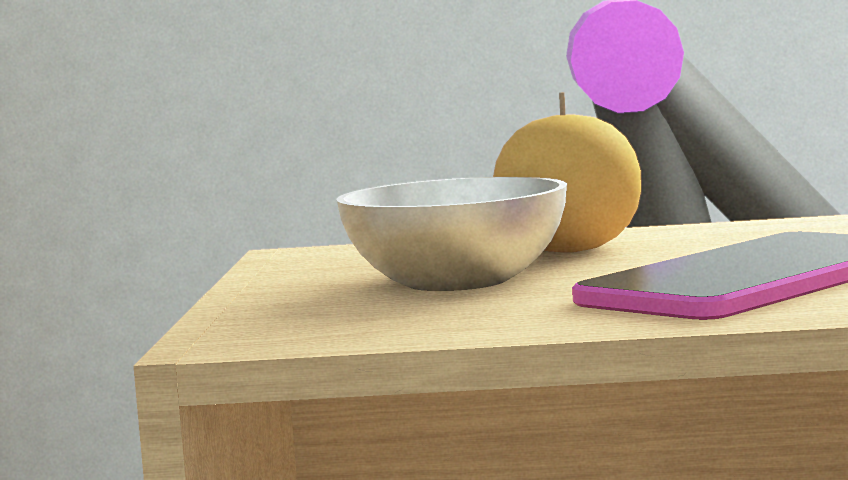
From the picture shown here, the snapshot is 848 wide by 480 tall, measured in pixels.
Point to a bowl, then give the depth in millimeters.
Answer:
(454, 230), 689 millimeters

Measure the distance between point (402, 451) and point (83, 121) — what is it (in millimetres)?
3371

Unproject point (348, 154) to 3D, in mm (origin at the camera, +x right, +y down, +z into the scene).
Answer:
(-160, -181, 3797)

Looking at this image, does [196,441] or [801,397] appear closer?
[196,441]

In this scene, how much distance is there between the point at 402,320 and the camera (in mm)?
661

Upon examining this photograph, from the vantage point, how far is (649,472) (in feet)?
2.866

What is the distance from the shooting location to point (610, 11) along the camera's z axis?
1.260m

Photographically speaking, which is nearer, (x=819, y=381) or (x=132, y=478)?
(x=819, y=381)

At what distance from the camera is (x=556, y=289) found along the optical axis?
27.74 inches

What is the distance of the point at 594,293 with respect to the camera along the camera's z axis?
0.655 metres

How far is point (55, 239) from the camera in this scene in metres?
4.235

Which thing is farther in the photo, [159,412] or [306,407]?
[306,407]

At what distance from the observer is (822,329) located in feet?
1.951

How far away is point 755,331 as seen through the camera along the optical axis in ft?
1.961

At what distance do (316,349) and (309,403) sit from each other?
26.4 cm

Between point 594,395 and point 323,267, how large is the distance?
15.8 centimetres

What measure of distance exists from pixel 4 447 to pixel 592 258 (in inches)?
151.30

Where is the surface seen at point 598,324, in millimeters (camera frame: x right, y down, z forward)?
(61, 30, 628)
